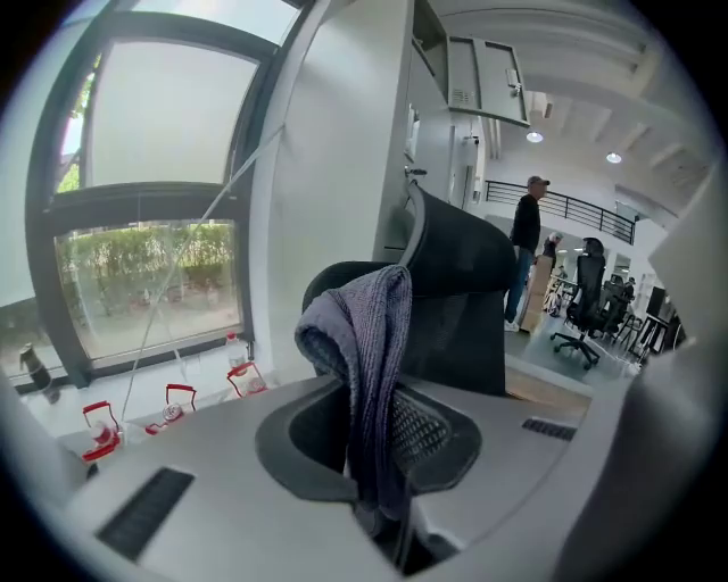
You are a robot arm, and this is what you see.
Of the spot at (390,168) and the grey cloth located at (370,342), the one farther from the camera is the spot at (390,168).
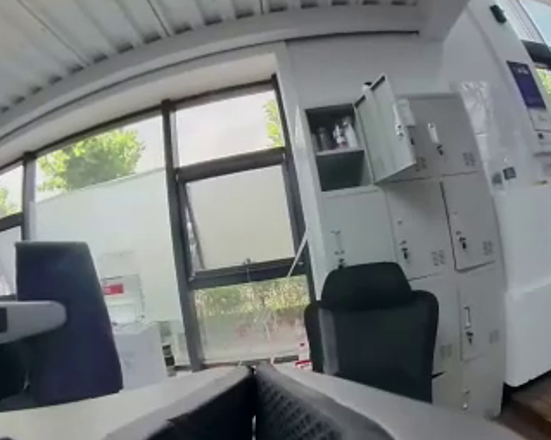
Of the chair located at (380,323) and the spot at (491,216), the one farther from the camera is the spot at (491,216).
